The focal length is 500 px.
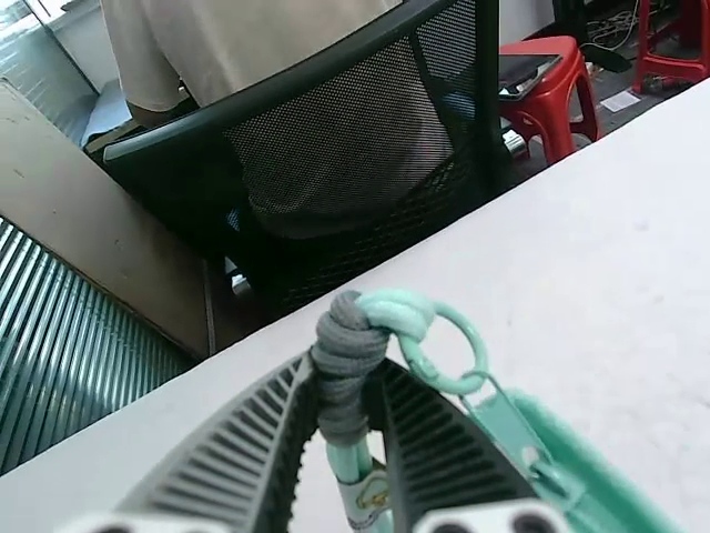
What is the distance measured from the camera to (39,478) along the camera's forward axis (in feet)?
1.641

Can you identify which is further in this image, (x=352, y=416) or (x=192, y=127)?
(x=192, y=127)

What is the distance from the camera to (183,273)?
1.380 metres

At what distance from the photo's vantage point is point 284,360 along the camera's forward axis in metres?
0.476

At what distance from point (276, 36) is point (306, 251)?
0.322m

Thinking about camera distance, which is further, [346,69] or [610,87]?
[610,87]

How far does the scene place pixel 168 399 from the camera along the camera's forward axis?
50.4 cm

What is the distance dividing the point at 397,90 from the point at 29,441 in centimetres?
71.7

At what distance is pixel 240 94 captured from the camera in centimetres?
51.7

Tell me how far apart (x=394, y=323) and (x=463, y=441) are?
0.036 metres

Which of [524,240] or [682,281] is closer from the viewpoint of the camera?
[682,281]

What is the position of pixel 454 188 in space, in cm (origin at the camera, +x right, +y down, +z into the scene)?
(15.3, -12.4, 77.5)

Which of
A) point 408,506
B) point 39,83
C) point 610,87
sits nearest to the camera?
point 408,506

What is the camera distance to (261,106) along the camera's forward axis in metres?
0.517

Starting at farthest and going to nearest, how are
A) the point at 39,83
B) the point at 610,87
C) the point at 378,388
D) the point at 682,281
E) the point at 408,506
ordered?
the point at 610,87 → the point at 39,83 → the point at 682,281 → the point at 378,388 → the point at 408,506

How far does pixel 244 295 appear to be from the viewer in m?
0.815

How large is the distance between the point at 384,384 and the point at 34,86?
5.761 feet

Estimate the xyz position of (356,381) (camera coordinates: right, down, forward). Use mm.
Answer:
(0, 28, 126)

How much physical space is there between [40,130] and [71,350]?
1.948ft

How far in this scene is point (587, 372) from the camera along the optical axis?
1.148 ft

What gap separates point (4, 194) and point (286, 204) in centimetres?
62.9

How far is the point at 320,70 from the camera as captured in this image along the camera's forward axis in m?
0.508

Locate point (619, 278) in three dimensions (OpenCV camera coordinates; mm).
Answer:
(207, 8, 395)
